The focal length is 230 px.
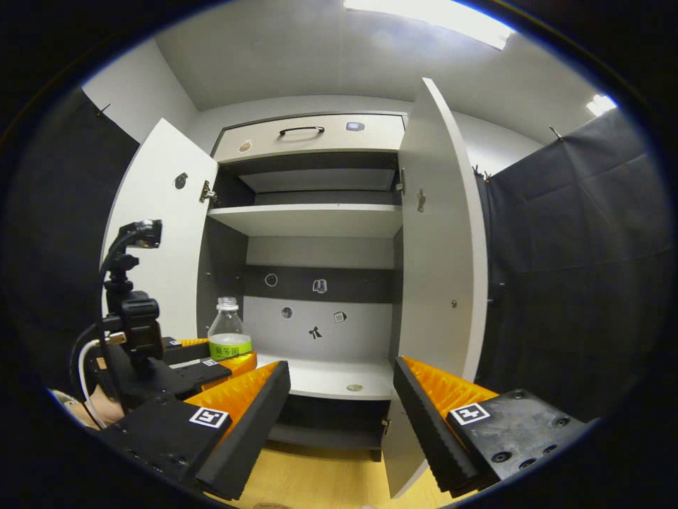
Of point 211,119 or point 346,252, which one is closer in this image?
point 346,252

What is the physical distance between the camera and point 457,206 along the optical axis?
0.633ft

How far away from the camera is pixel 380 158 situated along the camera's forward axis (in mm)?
499

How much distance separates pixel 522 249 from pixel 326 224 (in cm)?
92.8

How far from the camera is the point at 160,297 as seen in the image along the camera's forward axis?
335 millimetres

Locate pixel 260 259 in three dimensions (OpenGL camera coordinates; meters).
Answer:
(-0.257, -0.016, -0.714)

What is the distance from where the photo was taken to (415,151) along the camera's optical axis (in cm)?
32.7

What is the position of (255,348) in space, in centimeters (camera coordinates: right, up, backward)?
(-28.3, -35.7, -66.7)

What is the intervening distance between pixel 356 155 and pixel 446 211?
1.179 ft

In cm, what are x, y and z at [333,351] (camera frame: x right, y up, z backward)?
(-1.6, -34.5, -64.9)

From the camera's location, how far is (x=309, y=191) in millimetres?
760

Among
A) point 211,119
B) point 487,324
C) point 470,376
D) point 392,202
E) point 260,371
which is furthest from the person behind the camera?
point 211,119

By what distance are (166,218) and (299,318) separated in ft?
1.639

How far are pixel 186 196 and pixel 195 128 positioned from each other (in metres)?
1.977

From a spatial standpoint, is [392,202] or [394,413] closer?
[394,413]

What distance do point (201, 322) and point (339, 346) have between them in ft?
1.356

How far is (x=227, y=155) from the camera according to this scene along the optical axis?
0.494m

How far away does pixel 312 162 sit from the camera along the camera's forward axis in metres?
0.532

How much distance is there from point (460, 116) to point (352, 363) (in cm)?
254.6

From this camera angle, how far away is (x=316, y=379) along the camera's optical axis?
478 millimetres

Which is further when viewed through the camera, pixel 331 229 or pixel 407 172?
pixel 331 229

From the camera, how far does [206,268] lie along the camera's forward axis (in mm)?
498

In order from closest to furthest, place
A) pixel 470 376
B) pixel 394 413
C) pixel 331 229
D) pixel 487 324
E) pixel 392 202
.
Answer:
1. pixel 470 376
2. pixel 394 413
3. pixel 331 229
4. pixel 392 202
5. pixel 487 324
